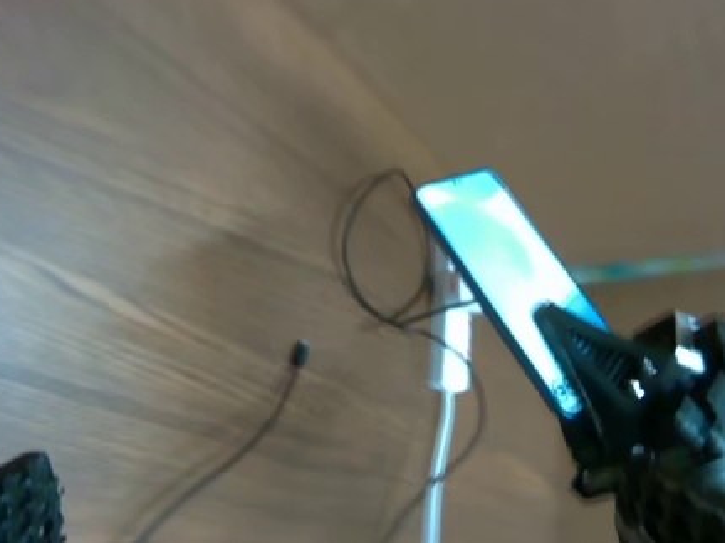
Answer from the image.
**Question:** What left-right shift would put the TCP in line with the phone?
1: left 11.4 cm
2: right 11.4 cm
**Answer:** 2

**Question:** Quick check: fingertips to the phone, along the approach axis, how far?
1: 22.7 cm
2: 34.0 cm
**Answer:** 1

